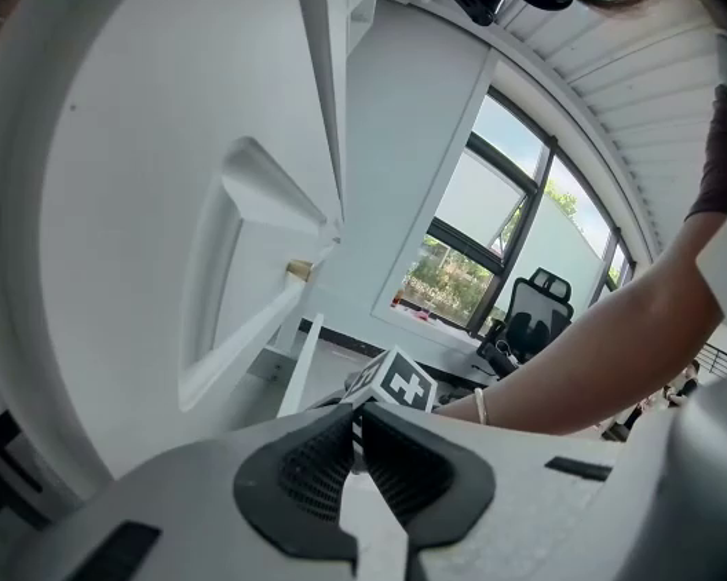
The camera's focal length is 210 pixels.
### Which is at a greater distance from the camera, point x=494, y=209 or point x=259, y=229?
point x=494, y=209

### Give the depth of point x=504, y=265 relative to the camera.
1.730 m

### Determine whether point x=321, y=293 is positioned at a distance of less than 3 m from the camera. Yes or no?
yes

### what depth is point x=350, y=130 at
1.126 m

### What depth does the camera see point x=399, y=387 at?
0.170 m

